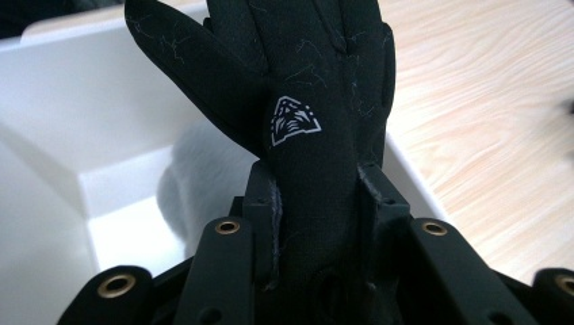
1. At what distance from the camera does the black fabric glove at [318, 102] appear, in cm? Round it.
9
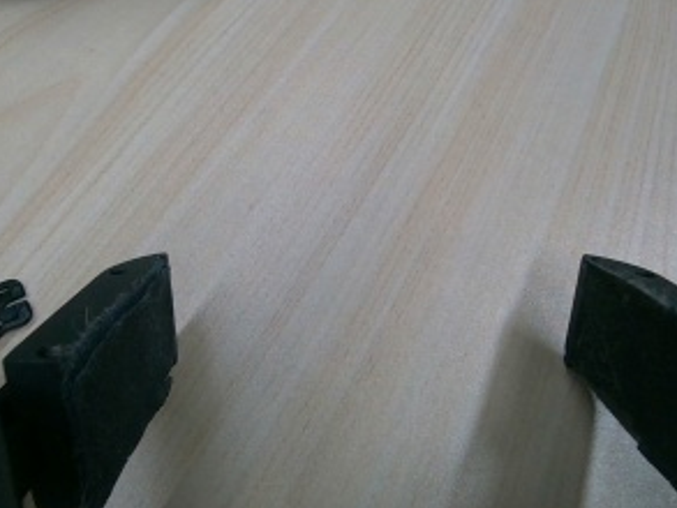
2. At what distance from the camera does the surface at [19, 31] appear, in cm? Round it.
15
